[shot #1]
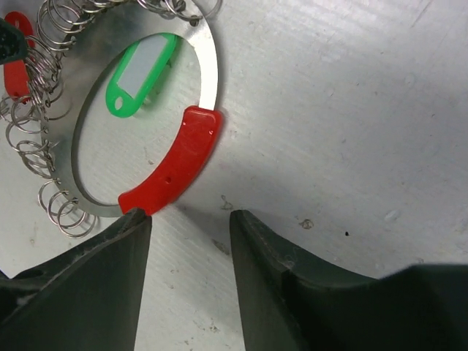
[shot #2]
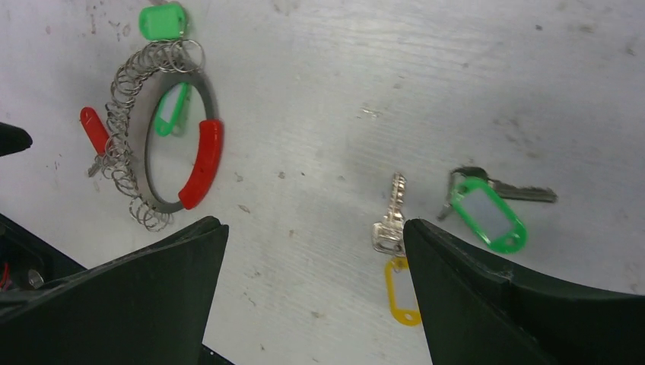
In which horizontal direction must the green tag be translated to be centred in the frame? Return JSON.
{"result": "left"}
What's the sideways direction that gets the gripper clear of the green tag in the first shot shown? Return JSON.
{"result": "right"}
